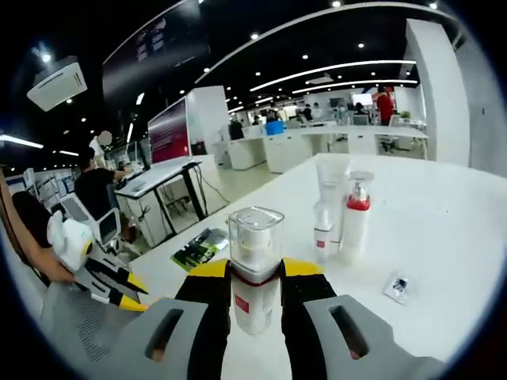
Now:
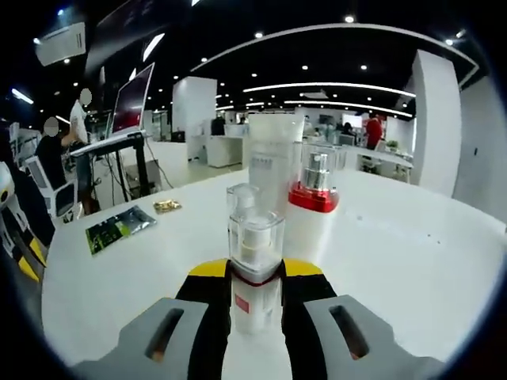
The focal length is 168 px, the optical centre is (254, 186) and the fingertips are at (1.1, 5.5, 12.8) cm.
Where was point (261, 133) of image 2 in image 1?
[325, 171]
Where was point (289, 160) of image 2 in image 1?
[344, 183]
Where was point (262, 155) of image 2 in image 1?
[328, 183]
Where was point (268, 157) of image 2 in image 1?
[333, 183]
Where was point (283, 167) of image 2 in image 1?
[342, 188]
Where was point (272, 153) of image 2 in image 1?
[335, 182]
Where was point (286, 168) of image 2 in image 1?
[343, 188]
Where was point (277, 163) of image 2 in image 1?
[338, 186]
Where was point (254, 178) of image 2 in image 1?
[325, 196]
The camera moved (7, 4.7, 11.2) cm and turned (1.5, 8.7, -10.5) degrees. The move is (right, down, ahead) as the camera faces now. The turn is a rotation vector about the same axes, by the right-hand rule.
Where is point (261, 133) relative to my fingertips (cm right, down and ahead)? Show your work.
Same point in image 1: (325, 171)
Lens distortion: small
Corrected for the turn = (325, 171) rotated by (-1.5, -8.7, 10.5) degrees = (298, 186)
Shift in y = 186 - 133 = 53 px
Pixels from centre = 186 - 186 = 0 px
Depth = (focal length * move down - pixels from centre * move ahead) / shift = (168 * 4.7 - 0 * 11.2) / 53 = (789.6 - 0) / 53 = 789.6 / 53 = 14.9 cm
Right of the camera ~ 0.6 cm
Down from the camera ~ -4.9 cm
Offset = (right, down, depth) - fingertips = (0.6, -4.9, 14.9) - (1.1, 5.5, 12.8) = (-0.5, -10.4, 2.1) cm
Is that point where the fingertips would close? no
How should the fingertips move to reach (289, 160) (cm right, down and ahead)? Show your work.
Same point in image 1: (344, 183)
Lens distortion: too large to triangulate
Depth by eye ~ 13.4 cm
Right of the camera = (x - centre x) * depth / focal length = (289 - 254) * 13.4 / 168 = 2.8 cm
Down from the camera = (y - centre y) * depth / focal length = (160 - 186) * 13.4 / 168 = -2.1 cm
Offset = (right, down, depth) - fingertips = (2.8, -2.1, 13.4) - (1.1, 5.5, 12.8) = (1.7, -7.6, 0.6) cm
Is that point where the fingertips would close? no
